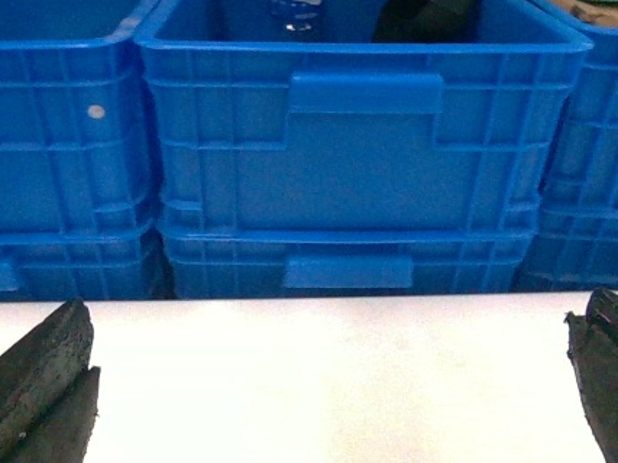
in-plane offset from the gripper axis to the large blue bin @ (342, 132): 0.03 m to the right, then 0.11 m down
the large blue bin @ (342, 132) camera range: 0.42 m
